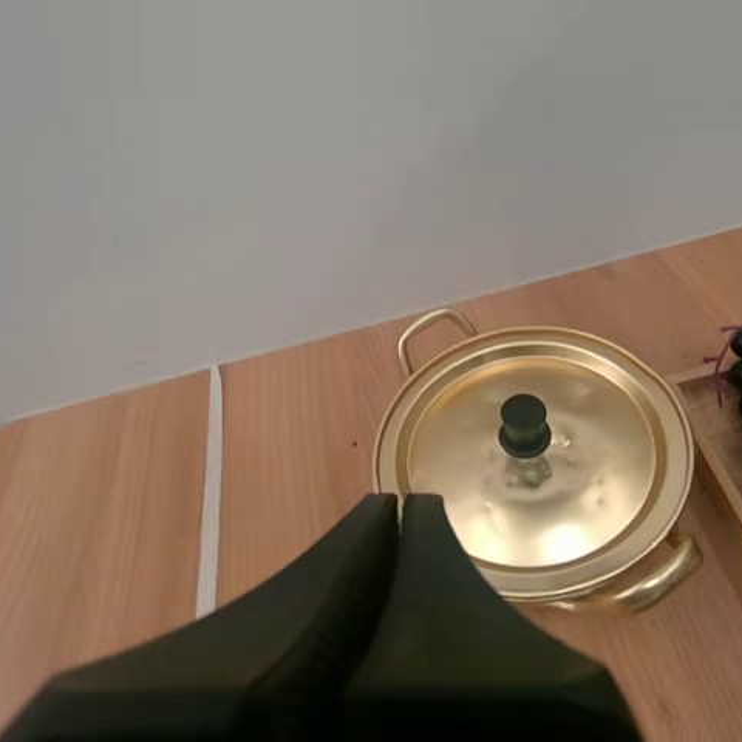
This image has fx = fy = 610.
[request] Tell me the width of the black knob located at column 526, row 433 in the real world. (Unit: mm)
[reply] 24
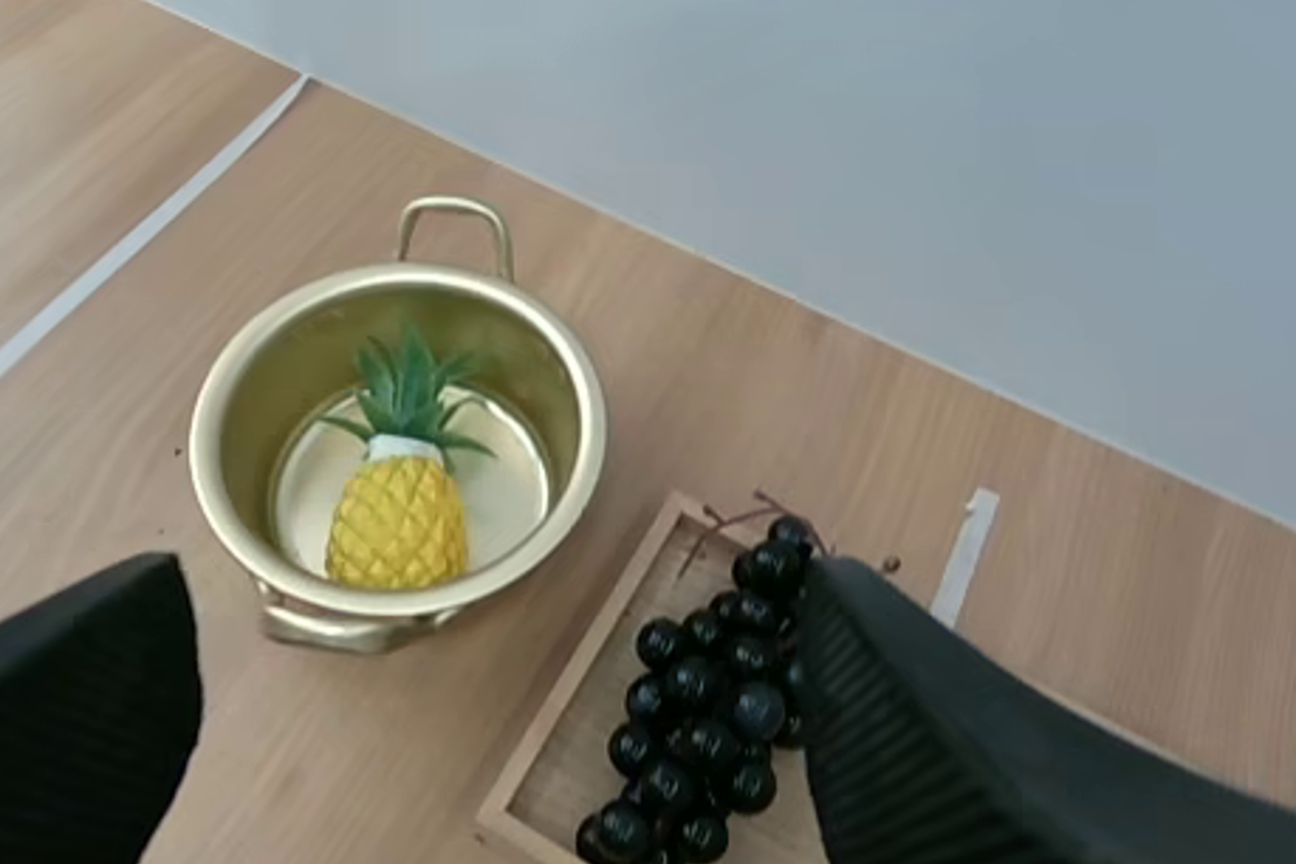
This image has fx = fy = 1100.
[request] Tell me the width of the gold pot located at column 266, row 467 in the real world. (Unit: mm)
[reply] 164
